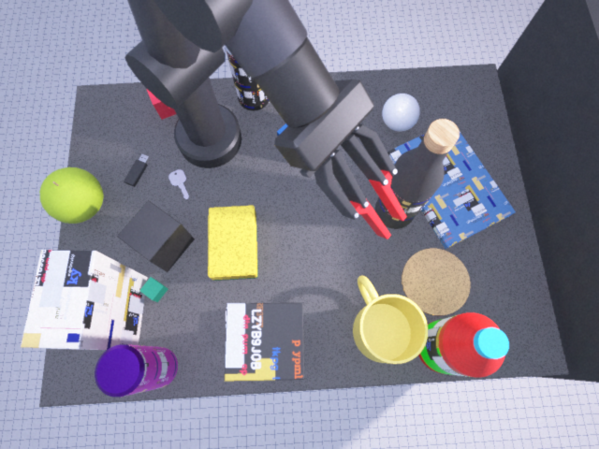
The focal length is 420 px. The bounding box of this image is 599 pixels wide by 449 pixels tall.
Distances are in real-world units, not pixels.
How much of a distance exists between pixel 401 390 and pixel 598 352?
0.794 m

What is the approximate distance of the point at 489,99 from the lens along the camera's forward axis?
27.29 inches

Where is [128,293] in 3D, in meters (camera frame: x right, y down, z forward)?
(-0.220, 0.089, 0.543)

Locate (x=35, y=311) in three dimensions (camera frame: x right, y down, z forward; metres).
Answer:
(-0.273, 0.090, 0.435)

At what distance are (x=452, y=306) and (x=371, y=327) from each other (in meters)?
0.119

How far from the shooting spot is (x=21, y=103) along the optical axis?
155.5 centimetres

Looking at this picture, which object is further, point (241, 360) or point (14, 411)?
point (14, 411)

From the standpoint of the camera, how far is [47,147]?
4.922 ft

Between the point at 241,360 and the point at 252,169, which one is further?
the point at 252,169

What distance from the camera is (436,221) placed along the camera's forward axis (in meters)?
0.617

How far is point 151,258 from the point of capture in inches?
21.12

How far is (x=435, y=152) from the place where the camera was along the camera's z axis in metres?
0.425

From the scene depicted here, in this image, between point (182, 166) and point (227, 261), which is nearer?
point (227, 261)

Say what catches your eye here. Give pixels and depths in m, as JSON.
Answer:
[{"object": "sponge", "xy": [232, 243], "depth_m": 0.590}, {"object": "can", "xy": [135, 369], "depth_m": 0.442}, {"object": "coaster", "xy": [436, 282], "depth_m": 0.599}, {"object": "ball", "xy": [401, 112], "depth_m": 0.627}]

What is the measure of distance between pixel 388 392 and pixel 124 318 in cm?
94.9

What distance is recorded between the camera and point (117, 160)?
663 mm

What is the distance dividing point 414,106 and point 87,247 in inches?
20.81

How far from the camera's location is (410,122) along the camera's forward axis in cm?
63.6
